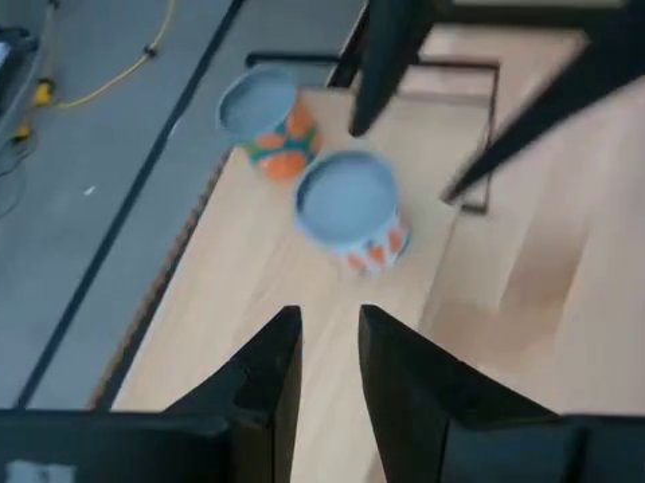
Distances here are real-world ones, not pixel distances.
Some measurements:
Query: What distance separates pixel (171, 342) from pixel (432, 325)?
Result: About 23.5 centimetres apart.
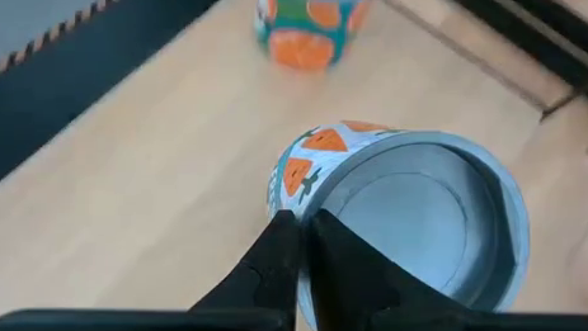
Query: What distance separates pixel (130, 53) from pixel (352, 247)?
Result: About 141.3 centimetres apart.
